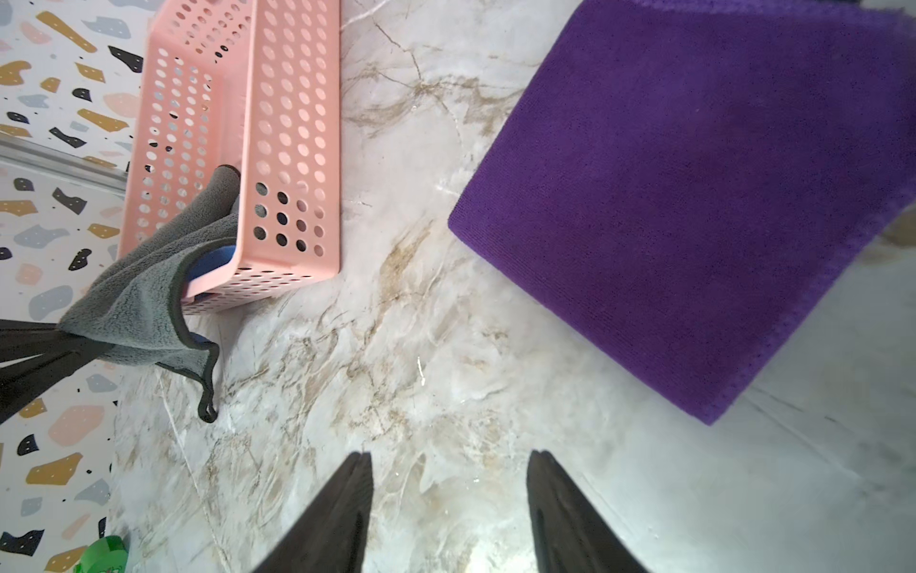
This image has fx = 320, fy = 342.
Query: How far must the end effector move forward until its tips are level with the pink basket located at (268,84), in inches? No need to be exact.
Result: Approx. 8 in.
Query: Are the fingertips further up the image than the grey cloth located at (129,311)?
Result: Nope.
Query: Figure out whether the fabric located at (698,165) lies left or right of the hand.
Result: It's right for the fabric located at (698,165).
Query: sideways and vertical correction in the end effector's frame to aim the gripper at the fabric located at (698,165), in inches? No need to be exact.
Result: It's 4 in to the right and 3 in up.
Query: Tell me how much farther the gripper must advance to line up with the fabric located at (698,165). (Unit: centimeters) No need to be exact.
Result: Approximately 8 cm.
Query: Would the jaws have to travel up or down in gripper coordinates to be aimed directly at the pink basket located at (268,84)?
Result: You'd move up.
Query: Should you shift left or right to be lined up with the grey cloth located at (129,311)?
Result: Should be left.
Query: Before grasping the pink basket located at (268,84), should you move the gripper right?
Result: nope
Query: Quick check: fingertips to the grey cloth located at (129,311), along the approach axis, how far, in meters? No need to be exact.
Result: 0.14 m in the pointing direction.
